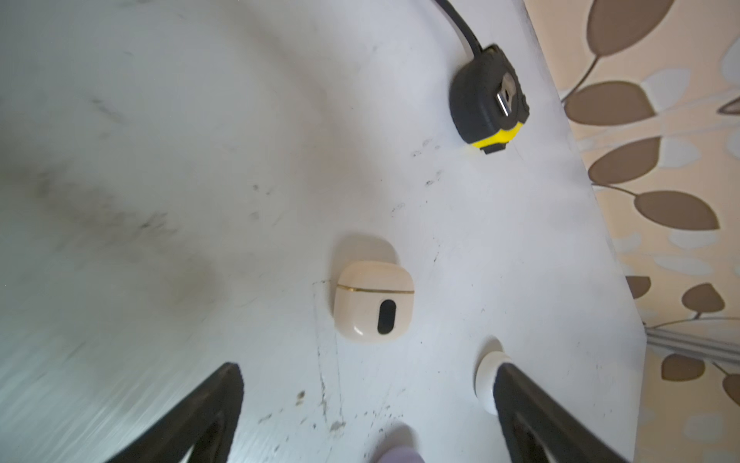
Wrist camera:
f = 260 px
**What forward advance puts the fingertips level with the cream charging case at (374, 299), in metres? A rough figure will do.**
roughly 0.05 metres

